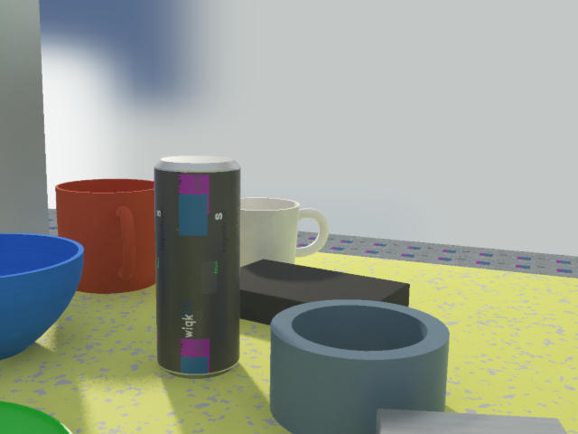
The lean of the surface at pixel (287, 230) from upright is 4 deg.
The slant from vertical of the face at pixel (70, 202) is 0 deg.
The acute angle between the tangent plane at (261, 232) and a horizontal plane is 86 deg.
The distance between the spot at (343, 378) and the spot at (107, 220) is 31.1 cm.
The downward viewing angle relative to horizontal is 10 deg.
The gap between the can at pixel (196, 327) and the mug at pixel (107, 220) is 11.4 cm.
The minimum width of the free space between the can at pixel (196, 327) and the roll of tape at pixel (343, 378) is 3.6 cm.
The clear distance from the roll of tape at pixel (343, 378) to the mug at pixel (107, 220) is 19.5 cm.
